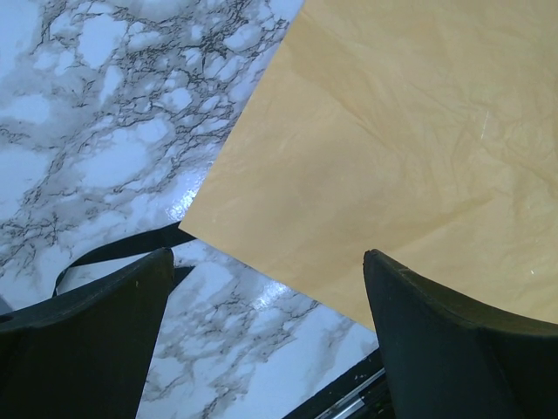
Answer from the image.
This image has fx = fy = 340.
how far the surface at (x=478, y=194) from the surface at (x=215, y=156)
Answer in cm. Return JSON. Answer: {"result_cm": 29.5}
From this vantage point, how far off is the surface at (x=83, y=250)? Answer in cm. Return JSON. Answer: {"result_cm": 37.3}
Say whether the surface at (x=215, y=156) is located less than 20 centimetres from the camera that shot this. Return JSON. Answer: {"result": false}
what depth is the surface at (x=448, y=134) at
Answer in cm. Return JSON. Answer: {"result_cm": 37.2}
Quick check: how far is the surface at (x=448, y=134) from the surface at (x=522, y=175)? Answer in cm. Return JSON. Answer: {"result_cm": 9.9}
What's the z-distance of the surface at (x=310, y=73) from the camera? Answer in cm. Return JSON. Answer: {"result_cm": 35.7}
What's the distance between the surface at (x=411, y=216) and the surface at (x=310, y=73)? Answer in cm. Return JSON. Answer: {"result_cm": 19.0}
